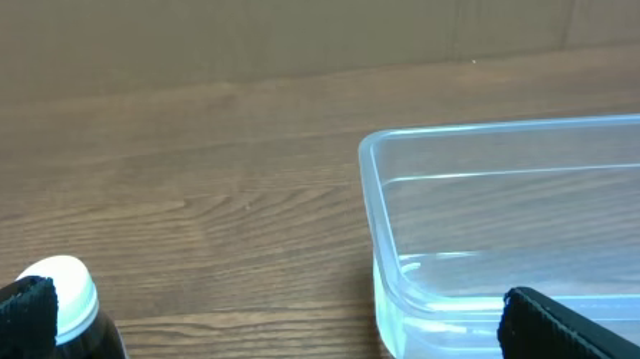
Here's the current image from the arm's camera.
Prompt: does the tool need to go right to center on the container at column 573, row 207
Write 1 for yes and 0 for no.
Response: 1

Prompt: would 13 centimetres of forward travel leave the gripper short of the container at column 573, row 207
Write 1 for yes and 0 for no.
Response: 1

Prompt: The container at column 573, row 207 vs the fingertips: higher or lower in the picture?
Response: higher

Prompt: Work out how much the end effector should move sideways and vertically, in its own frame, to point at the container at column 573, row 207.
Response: 19.1 centimetres to the right, 9.9 centimetres down

